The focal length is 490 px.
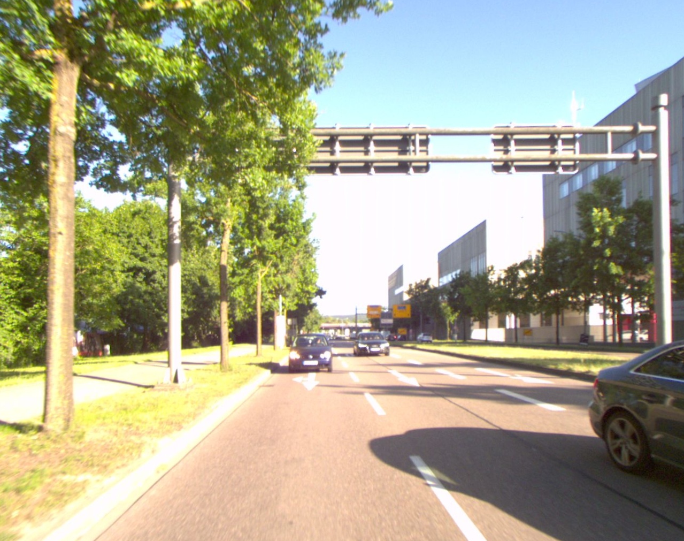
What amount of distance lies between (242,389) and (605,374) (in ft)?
29.7

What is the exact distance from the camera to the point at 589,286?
37368 mm

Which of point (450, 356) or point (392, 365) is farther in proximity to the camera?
point (450, 356)

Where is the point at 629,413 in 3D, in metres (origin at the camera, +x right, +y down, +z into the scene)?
(2.77, 1.39, 4.72)

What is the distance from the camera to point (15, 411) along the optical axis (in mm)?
8919

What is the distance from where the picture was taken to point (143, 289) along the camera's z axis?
36.1 meters

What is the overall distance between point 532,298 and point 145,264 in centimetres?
4125

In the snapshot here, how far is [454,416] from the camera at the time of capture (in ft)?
28.9

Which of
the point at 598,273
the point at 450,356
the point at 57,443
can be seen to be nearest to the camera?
the point at 57,443

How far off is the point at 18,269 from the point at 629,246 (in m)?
39.7

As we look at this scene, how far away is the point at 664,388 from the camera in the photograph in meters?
4.91

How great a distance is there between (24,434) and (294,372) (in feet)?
38.1

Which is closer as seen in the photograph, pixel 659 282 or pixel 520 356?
pixel 659 282

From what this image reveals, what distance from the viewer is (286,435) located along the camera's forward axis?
751cm

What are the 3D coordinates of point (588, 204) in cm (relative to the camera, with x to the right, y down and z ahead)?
(1892, -492, 3970)

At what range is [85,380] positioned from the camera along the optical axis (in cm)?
1424

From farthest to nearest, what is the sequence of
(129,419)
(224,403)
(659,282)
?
(659,282)
(224,403)
(129,419)

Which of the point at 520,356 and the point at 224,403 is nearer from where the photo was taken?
the point at 224,403

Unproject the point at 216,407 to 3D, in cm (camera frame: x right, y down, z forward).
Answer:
(-252, 272, 931)

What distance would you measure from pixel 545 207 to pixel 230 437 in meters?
66.7

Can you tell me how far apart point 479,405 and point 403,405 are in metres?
1.56

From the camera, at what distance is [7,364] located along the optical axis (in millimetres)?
21183

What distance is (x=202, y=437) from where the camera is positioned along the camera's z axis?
285 inches
